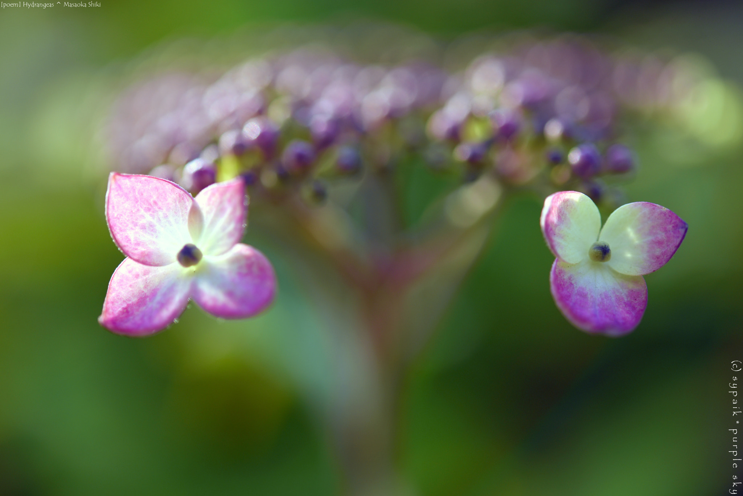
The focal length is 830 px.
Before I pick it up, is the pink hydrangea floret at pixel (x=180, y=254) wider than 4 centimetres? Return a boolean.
false
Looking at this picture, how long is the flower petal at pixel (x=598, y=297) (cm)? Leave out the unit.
1.3
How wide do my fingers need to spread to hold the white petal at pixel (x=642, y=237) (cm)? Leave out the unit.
1.1
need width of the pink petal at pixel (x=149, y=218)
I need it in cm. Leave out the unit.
1.2
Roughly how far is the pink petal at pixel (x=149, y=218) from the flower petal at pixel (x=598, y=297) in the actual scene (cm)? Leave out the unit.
6.2
